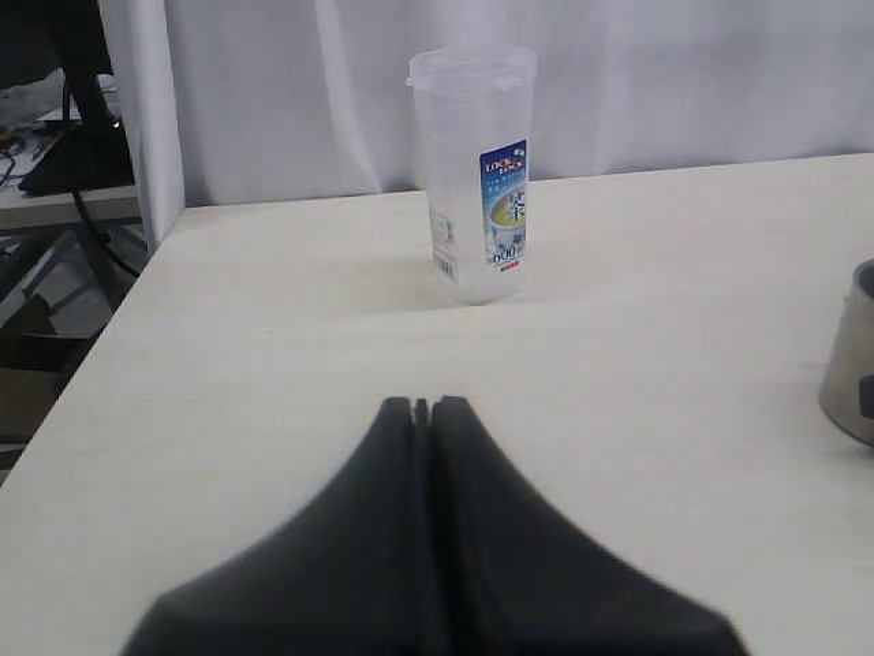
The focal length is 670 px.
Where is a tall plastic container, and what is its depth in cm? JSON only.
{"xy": [474, 176], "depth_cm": 43.8}
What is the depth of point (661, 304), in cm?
47.9
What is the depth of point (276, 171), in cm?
67.2
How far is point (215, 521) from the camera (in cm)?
34.6
